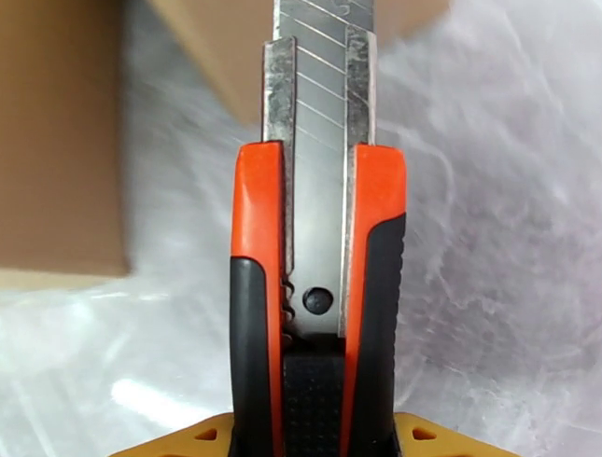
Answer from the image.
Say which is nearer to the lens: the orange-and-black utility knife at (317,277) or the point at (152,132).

the orange-and-black utility knife at (317,277)

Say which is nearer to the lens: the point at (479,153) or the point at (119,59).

the point at (479,153)

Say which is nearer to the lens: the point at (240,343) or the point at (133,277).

the point at (240,343)

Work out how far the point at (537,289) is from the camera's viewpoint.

around 159 mm

